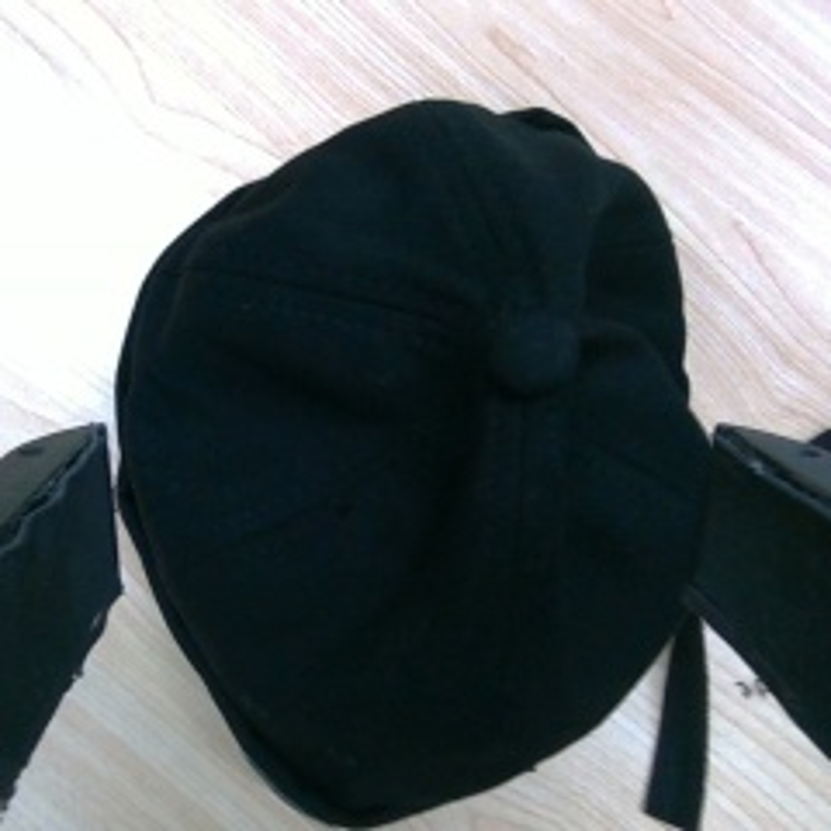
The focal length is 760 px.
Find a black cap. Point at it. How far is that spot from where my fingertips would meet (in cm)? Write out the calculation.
Where the fingertips would meet: at (401, 459), depth ~ 11.2 cm
Black cap: at (406, 451), depth ~ 16.0 cm
Forward = object depth - fingertip depth = 16.0 - 11.2 = 4.8 cm
Right of the fingertips ~ 0.5 cm
Down from the fingertips ~ 0.1 cm
Total distance = sqrt(forward**2 + right**2 + down**2) = sqrt(4.8**2 + 0.5**2 + 0.1**2) = 4.8 cm
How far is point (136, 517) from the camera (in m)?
0.202
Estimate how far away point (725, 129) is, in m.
0.285
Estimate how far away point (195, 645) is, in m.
0.201
